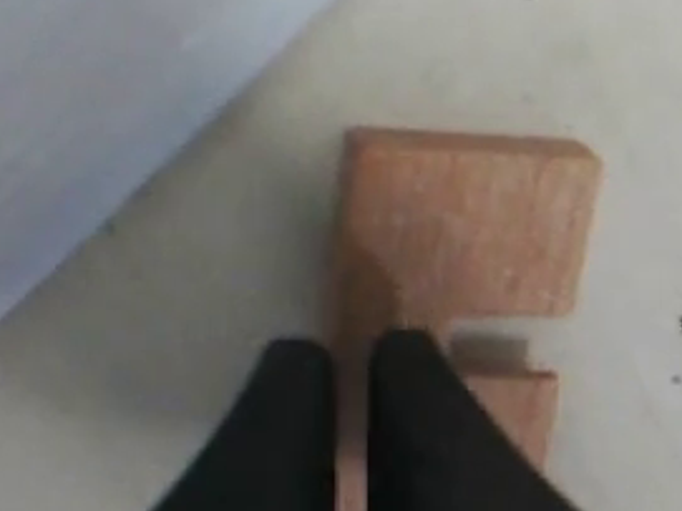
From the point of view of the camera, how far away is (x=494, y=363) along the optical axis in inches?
5.48

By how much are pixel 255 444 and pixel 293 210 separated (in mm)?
37

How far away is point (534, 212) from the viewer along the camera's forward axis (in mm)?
128

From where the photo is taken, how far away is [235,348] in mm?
131

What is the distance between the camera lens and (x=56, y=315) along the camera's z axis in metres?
0.13

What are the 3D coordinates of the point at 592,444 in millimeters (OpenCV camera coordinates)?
(29, 21, 145)

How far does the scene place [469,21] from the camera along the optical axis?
0.400 ft

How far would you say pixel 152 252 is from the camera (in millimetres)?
125

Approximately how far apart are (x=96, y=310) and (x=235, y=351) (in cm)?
1.5

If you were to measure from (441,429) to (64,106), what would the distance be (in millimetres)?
47

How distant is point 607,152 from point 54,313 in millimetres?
60

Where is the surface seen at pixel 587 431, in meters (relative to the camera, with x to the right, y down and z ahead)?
(0.028, 0.020, 0.145)

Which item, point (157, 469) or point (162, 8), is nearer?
point (162, 8)

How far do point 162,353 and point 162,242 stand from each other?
12mm

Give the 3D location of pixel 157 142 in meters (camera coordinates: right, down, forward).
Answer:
(-0.018, -0.011, 0.118)

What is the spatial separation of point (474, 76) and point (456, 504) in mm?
52

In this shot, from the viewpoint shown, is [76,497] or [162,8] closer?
[162,8]

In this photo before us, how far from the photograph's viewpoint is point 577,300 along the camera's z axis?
13.7 cm

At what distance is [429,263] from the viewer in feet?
0.42

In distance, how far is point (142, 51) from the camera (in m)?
0.11
